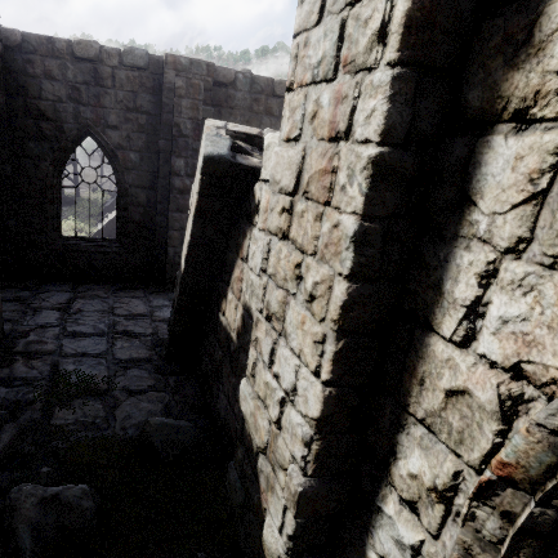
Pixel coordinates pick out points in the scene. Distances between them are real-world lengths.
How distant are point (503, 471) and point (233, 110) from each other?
37.8ft

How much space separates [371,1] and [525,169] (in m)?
1.11

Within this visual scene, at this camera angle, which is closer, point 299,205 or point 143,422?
point 299,205

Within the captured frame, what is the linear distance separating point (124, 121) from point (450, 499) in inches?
443

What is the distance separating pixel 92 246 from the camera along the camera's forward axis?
11278 millimetres

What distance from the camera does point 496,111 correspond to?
1.91m

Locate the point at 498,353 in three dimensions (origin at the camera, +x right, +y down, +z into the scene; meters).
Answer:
(0.89, 0.32, 1.81)

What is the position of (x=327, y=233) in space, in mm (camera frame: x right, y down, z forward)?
(261, -250, 2441)

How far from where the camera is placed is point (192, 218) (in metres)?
5.34

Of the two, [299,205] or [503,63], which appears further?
[299,205]

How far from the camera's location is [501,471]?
5.67ft

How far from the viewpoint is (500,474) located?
5.69 ft

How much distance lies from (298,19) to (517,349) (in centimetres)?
248

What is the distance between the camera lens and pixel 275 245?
3.16 meters

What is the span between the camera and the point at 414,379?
7.34ft

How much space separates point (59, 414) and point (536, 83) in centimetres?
636

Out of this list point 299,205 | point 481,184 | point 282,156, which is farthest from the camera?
point 282,156

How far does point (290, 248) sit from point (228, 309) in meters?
2.71

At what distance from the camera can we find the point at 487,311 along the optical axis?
1.87m

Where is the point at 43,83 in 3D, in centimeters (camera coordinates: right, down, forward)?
(-579, -475, 982)

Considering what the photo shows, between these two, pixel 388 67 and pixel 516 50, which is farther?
pixel 388 67

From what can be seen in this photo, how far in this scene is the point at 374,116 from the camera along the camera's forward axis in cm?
209

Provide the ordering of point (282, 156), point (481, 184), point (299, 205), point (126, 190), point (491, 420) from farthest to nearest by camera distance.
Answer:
1. point (126, 190)
2. point (282, 156)
3. point (299, 205)
4. point (481, 184)
5. point (491, 420)
